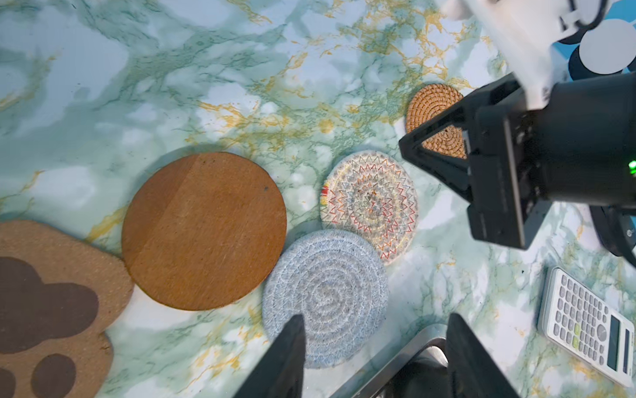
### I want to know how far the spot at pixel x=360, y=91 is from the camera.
30.2 cm

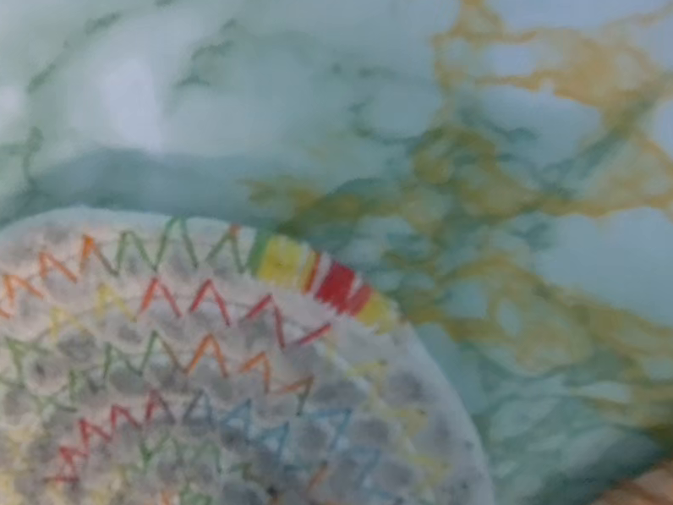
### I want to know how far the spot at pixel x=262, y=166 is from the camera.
8.6 cm

